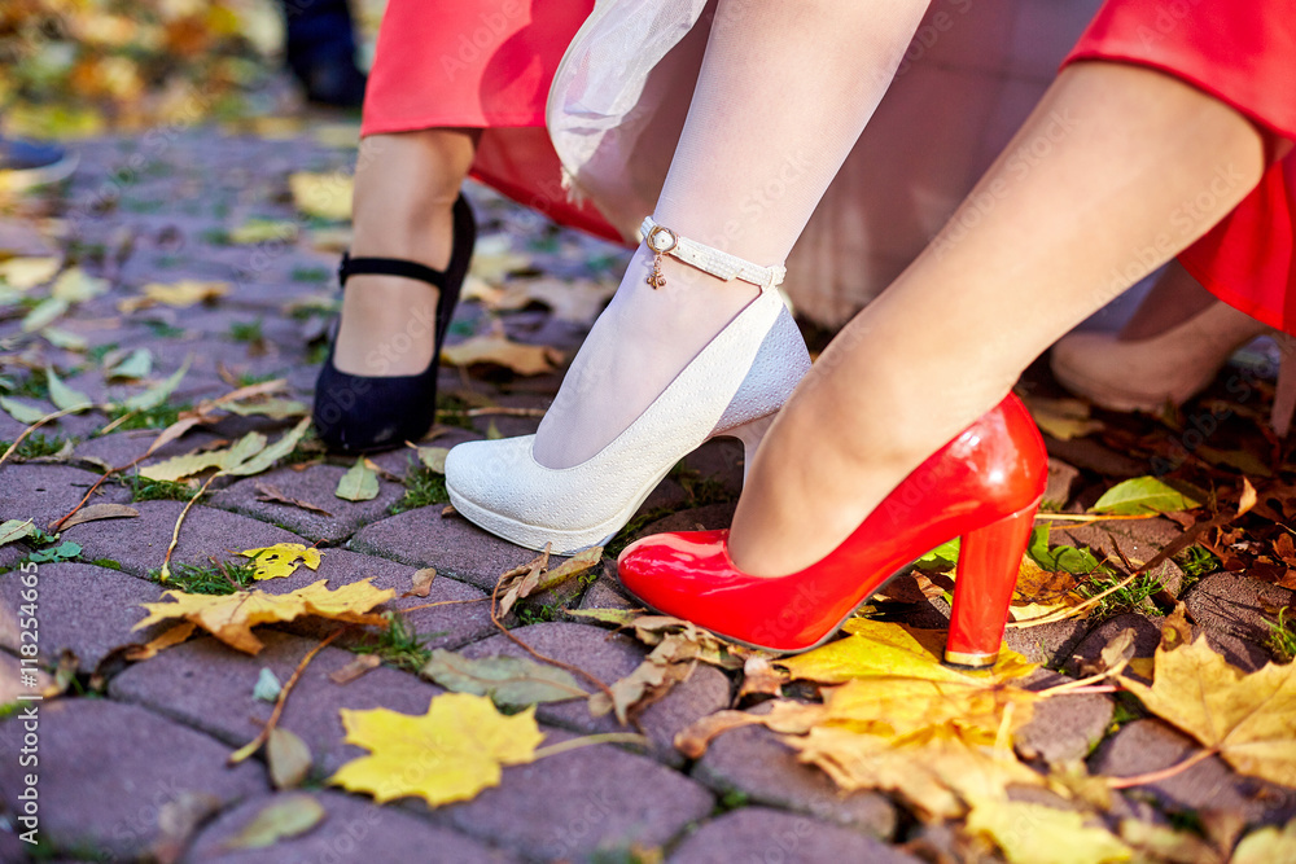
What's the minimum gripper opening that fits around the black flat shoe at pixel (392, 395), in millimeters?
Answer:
78
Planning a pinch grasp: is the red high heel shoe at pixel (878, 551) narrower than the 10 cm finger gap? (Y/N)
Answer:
Y
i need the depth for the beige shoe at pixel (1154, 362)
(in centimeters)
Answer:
91.8
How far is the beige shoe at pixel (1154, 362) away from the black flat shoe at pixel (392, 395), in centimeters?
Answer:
58.0
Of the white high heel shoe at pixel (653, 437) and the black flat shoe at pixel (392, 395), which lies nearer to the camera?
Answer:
white high heel shoe
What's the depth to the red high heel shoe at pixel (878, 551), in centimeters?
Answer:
59.9
